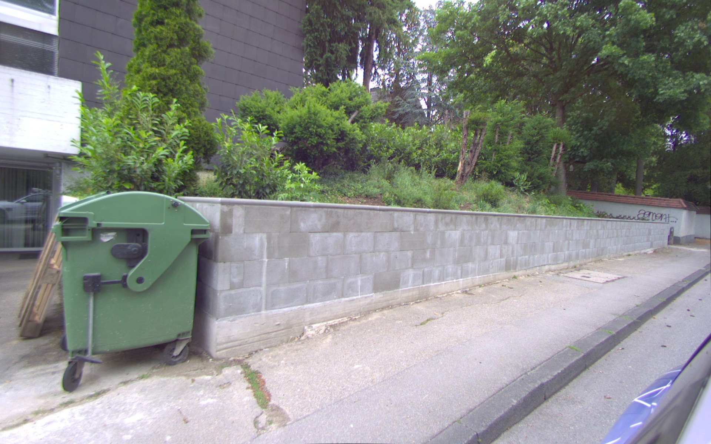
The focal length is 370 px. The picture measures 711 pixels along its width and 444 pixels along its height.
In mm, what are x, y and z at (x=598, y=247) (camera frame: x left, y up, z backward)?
(-6869, -801, -10210)

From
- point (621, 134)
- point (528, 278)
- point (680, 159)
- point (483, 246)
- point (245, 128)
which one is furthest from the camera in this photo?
point (680, 159)

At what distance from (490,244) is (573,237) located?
3971 millimetres

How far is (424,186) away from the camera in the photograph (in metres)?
8.74

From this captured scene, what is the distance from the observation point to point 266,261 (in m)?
3.61

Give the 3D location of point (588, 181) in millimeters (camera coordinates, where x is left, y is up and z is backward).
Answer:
(-16778, 2430, -25871)

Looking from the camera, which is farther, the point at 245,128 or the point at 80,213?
the point at 245,128

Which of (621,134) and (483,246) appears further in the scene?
(621,134)

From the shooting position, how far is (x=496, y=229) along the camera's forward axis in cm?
656

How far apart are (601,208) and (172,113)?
62.1 feet

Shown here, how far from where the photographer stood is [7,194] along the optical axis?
337 inches

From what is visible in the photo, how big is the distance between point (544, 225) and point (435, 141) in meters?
4.70

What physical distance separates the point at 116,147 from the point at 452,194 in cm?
703

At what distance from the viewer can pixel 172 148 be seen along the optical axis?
14.7ft

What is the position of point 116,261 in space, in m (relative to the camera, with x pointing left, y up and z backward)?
(1.78, -0.32, -2.79)

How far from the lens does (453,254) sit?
569 cm

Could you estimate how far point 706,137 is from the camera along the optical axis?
20.4 metres

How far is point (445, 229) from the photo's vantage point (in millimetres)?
5562

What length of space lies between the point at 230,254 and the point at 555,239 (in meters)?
7.60

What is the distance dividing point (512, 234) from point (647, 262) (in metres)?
6.36

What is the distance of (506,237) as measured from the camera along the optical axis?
22.3 ft

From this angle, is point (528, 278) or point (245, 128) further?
point (528, 278)

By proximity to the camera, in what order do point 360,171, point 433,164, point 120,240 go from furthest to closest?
point 433,164 → point 360,171 → point 120,240
